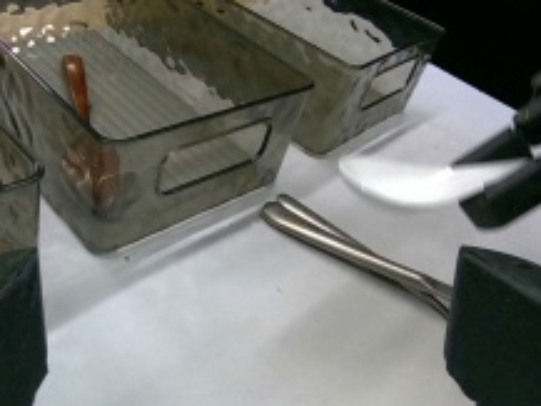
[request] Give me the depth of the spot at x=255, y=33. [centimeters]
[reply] Roughly 40.6 centimetres from the viewpoint.
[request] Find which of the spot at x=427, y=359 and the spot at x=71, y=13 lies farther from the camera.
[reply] It's the spot at x=71, y=13.
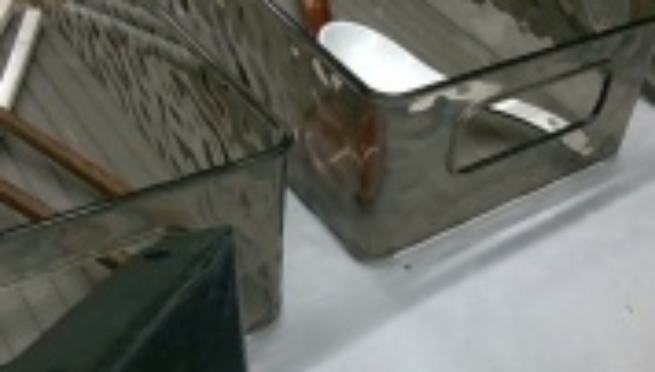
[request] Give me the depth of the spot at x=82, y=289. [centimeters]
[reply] Roughly 28.8 centimetres from the viewpoint.
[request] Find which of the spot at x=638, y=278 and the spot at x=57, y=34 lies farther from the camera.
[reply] It's the spot at x=57, y=34.
